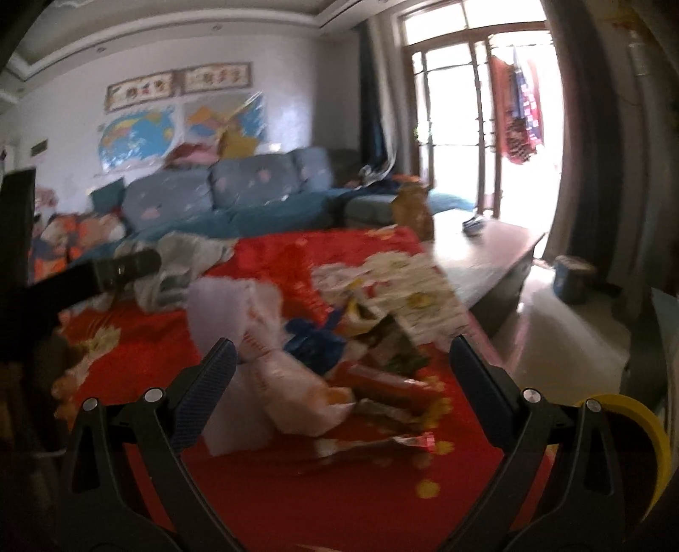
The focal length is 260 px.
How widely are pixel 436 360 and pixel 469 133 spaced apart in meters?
2.54

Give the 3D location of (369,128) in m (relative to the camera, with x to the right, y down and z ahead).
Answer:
(0.318, -1.521, 2.497)

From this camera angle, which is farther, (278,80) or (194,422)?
(278,80)

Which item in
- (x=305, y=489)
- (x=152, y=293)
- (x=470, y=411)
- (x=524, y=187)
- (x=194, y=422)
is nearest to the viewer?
(x=194, y=422)

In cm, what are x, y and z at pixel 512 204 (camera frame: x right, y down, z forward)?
(173.1, -66.6, 215.2)

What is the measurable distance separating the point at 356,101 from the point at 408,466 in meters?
3.50

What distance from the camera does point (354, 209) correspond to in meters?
2.09

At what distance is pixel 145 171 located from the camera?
2.09 meters

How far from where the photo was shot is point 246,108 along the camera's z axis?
2.46 m

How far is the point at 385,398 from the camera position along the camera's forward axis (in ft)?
0.69

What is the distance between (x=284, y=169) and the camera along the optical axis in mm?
2661

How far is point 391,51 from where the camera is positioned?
210.2 cm

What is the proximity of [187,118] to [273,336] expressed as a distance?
3025 mm

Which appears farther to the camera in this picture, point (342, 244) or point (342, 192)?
point (342, 192)

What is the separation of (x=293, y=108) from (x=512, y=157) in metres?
2.60

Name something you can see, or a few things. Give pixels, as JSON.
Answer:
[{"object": "yellow bin", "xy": [636, 429]}]

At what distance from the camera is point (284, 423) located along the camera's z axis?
7.16 inches

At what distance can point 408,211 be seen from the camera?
1.04 metres
